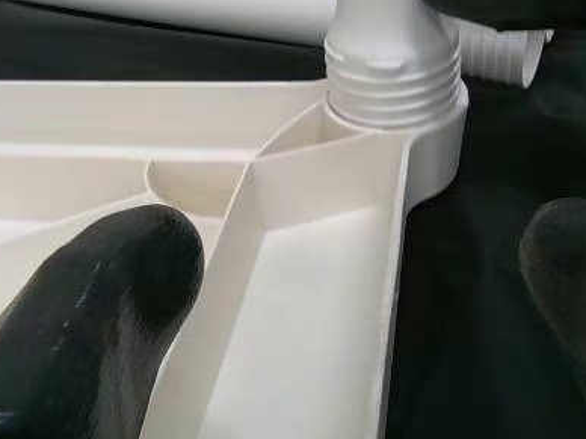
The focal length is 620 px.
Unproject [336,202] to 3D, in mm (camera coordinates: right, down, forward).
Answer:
(15, -6, 212)

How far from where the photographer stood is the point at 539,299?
0.097 m

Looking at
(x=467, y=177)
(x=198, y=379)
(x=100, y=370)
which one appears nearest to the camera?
(x=100, y=370)

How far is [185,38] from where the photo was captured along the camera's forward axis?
1.174 feet

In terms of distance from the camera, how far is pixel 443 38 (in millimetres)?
200

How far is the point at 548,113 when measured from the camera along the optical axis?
0.880 ft

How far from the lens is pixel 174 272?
9.3 centimetres

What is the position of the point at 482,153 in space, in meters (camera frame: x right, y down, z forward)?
(0.081, -0.028, 0.256)

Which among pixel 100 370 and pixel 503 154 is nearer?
pixel 100 370

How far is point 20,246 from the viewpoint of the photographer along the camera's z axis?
18.9 cm

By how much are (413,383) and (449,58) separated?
0.354 ft

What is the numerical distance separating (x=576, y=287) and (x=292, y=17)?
0.273m

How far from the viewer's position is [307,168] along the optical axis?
20.5 cm

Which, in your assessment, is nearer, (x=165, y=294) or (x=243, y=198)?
(x=165, y=294)

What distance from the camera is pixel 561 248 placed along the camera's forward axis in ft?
0.295

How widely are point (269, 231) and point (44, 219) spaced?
0.102 m

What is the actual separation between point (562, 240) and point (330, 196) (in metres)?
0.125

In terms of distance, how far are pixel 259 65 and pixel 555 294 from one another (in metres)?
0.260

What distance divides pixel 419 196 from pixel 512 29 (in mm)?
75

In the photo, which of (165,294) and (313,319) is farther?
(313,319)

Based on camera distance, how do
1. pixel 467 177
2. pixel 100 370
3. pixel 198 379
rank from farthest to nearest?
1. pixel 467 177
2. pixel 198 379
3. pixel 100 370

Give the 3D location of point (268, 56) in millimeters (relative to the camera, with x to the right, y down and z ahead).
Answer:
(-13, -90, 333)

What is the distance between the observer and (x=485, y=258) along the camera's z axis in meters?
0.215
